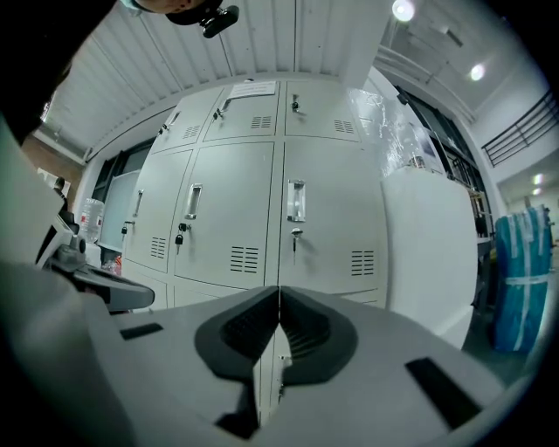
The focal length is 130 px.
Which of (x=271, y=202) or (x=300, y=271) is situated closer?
(x=300, y=271)

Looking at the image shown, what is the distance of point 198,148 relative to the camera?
1.269ft

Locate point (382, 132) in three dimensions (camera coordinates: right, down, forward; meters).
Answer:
(0.470, -0.401, 0.435)

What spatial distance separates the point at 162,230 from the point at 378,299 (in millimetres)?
650

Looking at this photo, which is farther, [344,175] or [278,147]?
[278,147]

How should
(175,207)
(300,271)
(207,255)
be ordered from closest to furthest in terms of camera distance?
(300,271), (207,255), (175,207)

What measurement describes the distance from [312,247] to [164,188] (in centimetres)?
50.5

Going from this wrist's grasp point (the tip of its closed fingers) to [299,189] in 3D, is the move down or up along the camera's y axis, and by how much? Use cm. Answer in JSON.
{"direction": "up", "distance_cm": 13.1}

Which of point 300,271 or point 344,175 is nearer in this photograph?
point 300,271

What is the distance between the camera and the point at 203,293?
28.9 cm

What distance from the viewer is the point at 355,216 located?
1.004 feet

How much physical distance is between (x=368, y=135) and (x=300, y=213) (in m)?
0.393

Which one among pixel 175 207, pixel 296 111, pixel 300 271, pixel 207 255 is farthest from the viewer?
pixel 296 111

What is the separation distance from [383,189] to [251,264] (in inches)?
16.78

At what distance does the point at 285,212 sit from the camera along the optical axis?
1.051 feet

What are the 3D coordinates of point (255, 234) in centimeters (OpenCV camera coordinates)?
(-5.7, 3.4, 31.6)

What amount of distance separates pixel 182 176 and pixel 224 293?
382 mm

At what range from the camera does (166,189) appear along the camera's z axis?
36.0 cm

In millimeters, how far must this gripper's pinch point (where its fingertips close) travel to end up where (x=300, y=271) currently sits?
194

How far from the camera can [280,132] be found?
382 millimetres

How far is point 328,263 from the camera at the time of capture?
11.14 inches

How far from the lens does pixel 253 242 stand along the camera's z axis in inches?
12.31

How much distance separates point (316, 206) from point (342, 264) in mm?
152

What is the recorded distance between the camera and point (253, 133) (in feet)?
1.270

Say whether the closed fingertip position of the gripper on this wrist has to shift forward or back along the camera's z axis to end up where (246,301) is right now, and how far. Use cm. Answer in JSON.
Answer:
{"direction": "back", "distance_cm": 3.2}

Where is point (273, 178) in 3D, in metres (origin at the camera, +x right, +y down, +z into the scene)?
(-0.013, -0.114, 0.346)

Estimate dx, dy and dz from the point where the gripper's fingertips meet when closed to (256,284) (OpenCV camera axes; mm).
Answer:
(-46, 98, 185)
